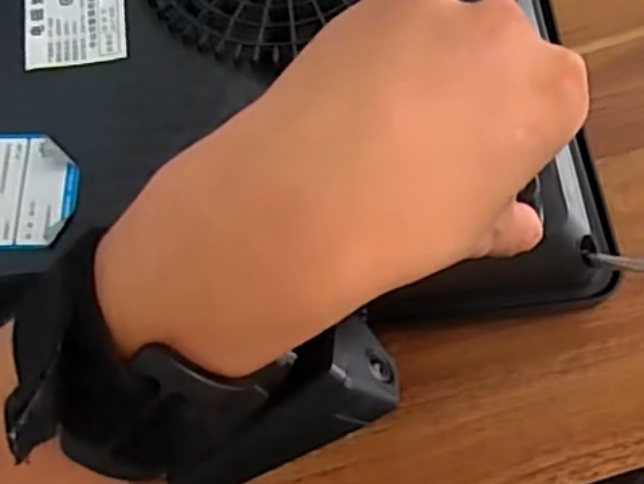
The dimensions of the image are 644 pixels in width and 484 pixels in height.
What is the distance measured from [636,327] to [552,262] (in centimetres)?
5.0

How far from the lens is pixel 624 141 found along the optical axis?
0.337 meters

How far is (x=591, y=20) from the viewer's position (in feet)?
1.179

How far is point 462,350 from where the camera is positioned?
0.311 meters

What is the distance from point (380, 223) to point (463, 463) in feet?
0.517

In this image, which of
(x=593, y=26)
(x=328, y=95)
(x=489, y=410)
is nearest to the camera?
(x=328, y=95)

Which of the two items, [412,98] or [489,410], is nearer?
[412,98]

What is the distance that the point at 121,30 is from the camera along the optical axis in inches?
12.15

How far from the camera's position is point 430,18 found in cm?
20.1

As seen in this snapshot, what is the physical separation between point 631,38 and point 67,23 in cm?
25.3

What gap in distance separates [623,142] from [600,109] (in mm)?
19

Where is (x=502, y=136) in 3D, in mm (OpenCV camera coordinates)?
(45, -27, 191)

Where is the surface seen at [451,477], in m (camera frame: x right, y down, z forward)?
(0.049, 0.088, 0.295)

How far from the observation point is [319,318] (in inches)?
6.79

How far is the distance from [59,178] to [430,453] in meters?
0.173

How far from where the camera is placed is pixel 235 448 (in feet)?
0.714

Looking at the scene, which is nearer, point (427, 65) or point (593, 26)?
point (427, 65)

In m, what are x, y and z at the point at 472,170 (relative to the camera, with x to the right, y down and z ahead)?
(0.037, -0.017, 0.186)

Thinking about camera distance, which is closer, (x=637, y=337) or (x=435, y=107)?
(x=435, y=107)

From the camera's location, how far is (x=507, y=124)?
0.192 meters

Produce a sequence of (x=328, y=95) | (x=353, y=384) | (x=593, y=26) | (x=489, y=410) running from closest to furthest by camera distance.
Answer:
(x=328, y=95) < (x=353, y=384) < (x=489, y=410) < (x=593, y=26)

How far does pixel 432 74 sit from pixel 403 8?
0.085 ft

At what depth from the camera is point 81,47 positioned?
12.03 inches
